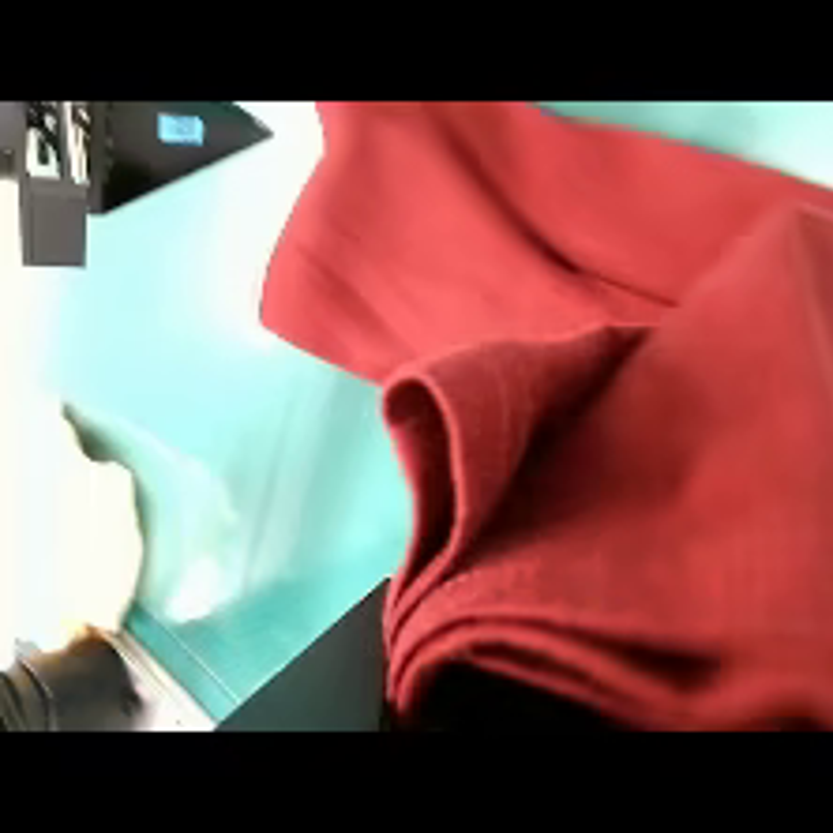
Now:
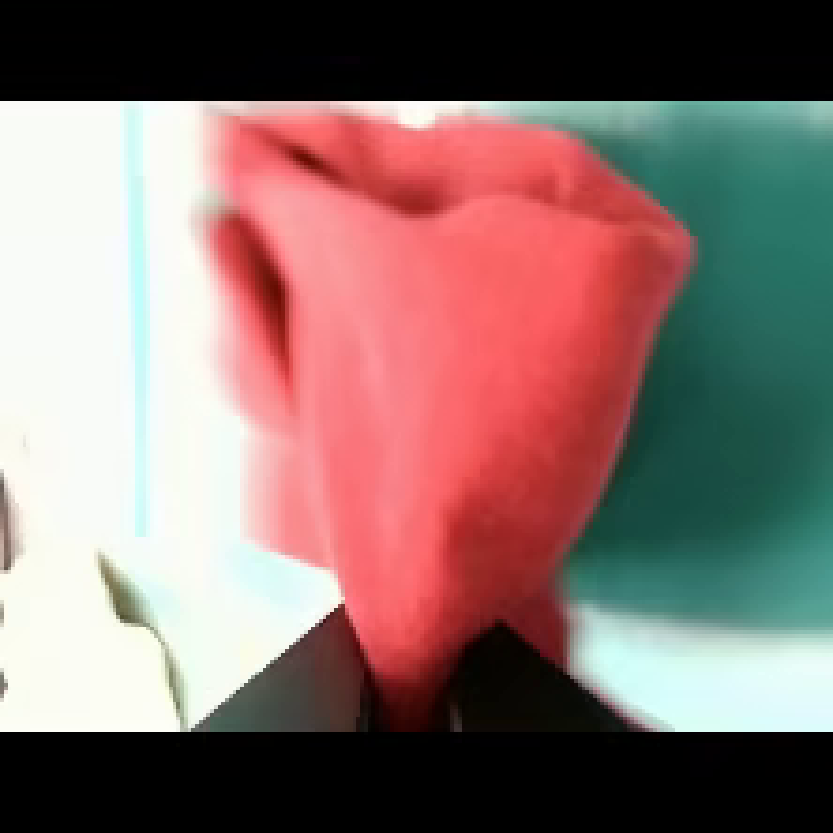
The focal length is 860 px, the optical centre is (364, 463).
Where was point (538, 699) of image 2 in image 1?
on the gripper
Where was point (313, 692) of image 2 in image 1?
on the gripper
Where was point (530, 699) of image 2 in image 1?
on the gripper
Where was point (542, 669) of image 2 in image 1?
on the gripper
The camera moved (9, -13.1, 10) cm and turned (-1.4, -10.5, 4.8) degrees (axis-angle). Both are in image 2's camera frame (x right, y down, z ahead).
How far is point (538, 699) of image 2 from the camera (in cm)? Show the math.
Same point in image 1: it moves with the camera, so can't triangulate
Depth by eye ≈ 13.5 cm
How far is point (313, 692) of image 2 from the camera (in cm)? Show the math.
Same point in image 1: it moves with the camera, so can't triangulate
Depth by eye ≈ 13.8 cm
